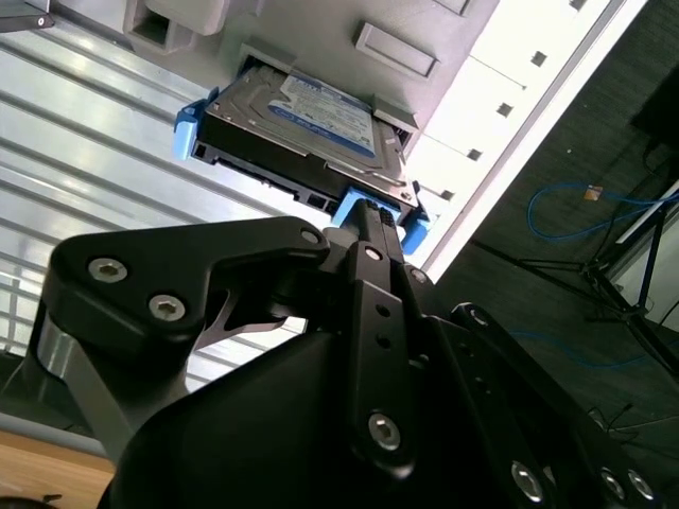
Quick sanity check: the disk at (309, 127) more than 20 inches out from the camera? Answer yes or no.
No.
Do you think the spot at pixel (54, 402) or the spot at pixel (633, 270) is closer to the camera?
Comparing the spot at pixel (54, 402) with the spot at pixel (633, 270), the nearer to the camera is the spot at pixel (54, 402).
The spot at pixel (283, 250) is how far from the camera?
Seen from the camera, the spot at pixel (283, 250) lies at a depth of 4.1 inches.
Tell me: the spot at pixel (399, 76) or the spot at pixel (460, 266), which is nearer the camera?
Between the spot at pixel (399, 76) and the spot at pixel (460, 266), the one that comes first in depth is the spot at pixel (399, 76).
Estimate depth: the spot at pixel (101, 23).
The spot at pixel (101, 23) has a depth from the camera of 11.5 inches.
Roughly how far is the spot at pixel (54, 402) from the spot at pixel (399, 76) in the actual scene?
The straight-line distance between the spot at pixel (54, 402) and the spot at pixel (399, 76) is 11.2 inches.
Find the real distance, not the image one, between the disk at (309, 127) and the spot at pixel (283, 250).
As the crow flies, the disk at (309, 127) to the spot at pixel (283, 250) is 4.6 inches.
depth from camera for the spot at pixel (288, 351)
The range from the camera to the spot at pixel (288, 351) is 3.2 inches.
